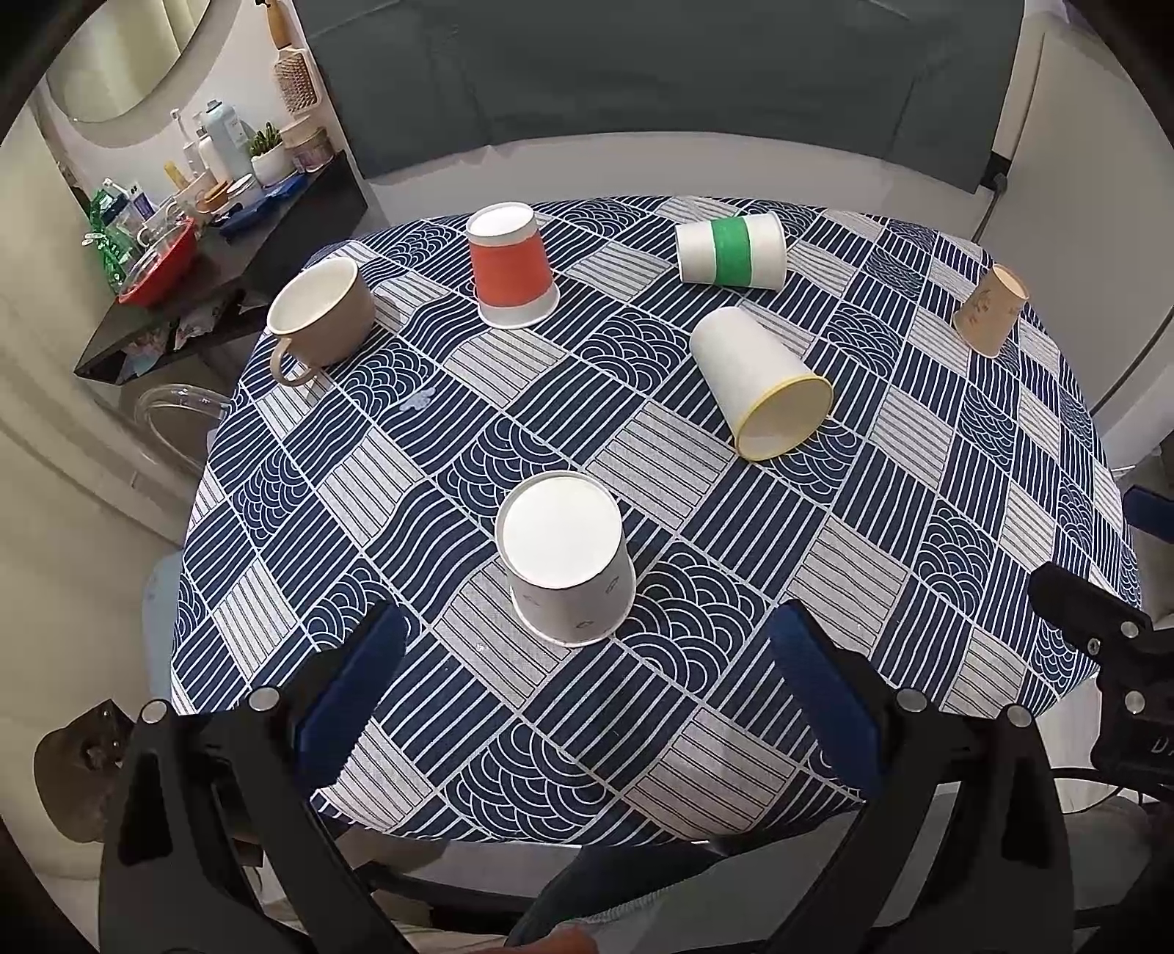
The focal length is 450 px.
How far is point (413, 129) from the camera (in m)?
0.525
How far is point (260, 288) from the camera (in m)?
0.442
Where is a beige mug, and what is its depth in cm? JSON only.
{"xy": [320, 320], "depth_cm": 31.5}
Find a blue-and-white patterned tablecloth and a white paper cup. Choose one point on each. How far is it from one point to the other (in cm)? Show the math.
Blue-and-white patterned tablecloth: pixel (844, 558), depth: about 25.9 cm
White paper cup: pixel (566, 562), depth: about 18.3 cm
Gap in the image plane: about 18.0 cm
Depth gap = 25.9 - 18.3 = 7.6 cm
Straight-line distance = sqrt(gap in the image plane^2 + depth gap^2) = sqrt(18.0^2 + 7.6^2) = 19.5 cm
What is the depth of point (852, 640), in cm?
23.5
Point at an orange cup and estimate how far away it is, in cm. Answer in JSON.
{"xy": [512, 266], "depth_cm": 32.2}
